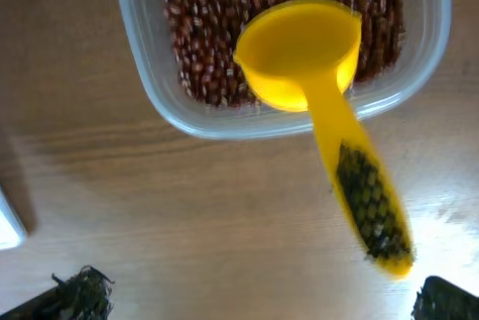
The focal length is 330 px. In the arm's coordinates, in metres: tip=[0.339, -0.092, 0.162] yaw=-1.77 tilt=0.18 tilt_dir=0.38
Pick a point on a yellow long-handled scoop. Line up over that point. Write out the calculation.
Yellow long-handled scoop: at (298, 44)
Where the gripper would land: (288, 155)
Offset right in the picture ≈ 0.006 m
Offset up in the picture ≈ 0.076 m
Picture right, in the arm's axes = (cos(yaw), sin(yaw)) = (cos(-1.77), sin(-1.77)) = (-0.198, -0.980)
Picture up, in the arm's axes = (-sin(yaw), cos(yaw)) = (0.980, -0.198)
Move = offset right × picture right + offset up × picture up = 0.006 × (-0.198, -0.980) + 0.076 × (0.980, -0.198) = (0.073, -0.021) m
Target = tip + move = (0.339, -0.092) + (0.073, -0.021) = (0.412, -0.113) m
Length of the move = √(0.073² + (-0.021)²) = 0.076 m
Lined up before the move (within 0.02 m)? 0.076 ≥ 0.02, so no
